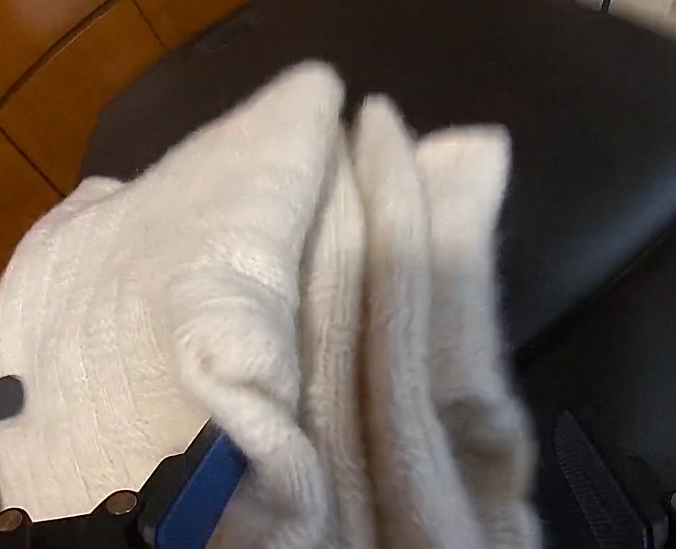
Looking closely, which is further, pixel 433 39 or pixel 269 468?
pixel 433 39

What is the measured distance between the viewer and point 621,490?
60 millimetres

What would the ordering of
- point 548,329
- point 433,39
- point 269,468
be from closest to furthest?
point 269,468
point 548,329
point 433,39

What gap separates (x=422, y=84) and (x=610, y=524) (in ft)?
0.89

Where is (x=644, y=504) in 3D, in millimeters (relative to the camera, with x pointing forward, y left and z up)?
(54, -51, -39)

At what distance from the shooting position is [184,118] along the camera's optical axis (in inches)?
16.34

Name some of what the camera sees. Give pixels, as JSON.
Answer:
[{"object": "sweater", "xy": [157, 279]}]

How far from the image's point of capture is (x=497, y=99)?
0.23 meters

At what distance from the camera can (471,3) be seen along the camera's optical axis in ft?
1.07

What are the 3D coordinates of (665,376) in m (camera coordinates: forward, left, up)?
(0.119, -0.112, -0.035)

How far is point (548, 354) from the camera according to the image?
0.471 feet

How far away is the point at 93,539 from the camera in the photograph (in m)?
0.06

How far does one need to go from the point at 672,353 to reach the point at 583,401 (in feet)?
0.13

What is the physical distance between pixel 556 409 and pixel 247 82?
0.39 m

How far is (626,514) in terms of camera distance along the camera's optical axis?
55mm

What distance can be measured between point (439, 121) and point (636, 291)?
0.14 metres

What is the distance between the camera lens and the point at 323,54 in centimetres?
36.6
